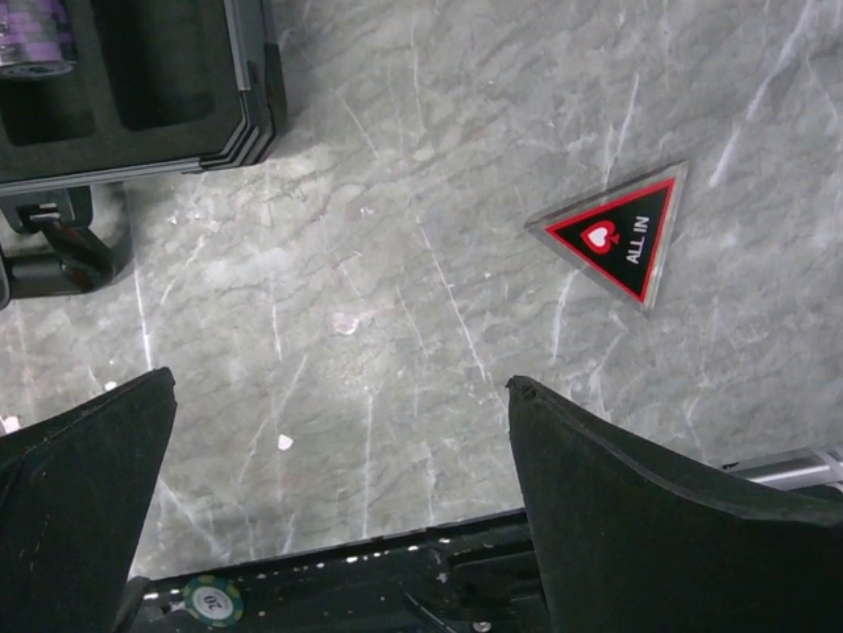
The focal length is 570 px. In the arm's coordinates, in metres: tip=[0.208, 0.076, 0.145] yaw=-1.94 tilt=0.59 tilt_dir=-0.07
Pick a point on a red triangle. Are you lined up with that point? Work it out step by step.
Red triangle: pixel (617, 232)
Spot straight below the gripper: (403, 268)
Offset right in the picture ~ 0.095 m
Offset up in the picture ~ 0.022 m
Picture right, in the arm's axes = (cos(yaw), sin(yaw)) = (cos(-1.94), sin(-1.94)) = (-0.361, -0.933)
Picture up, in the arm's axes = (-sin(yaw), cos(yaw)) = (0.933, -0.361)
Move = offset right * picture right + offset up * picture up = 0.095 * (-0.361, -0.933) + 0.022 * (0.933, -0.361) = (-0.014, -0.097) m
New position = tip + move = (0.208, 0.076) + (-0.014, -0.097) = (0.194, -0.021) m
Distance to move = sqrt((-0.014)**2 + (-0.097)**2) = 0.098 m
Lined up (within 0.02 m)? 0.098 >= 0.02, so no
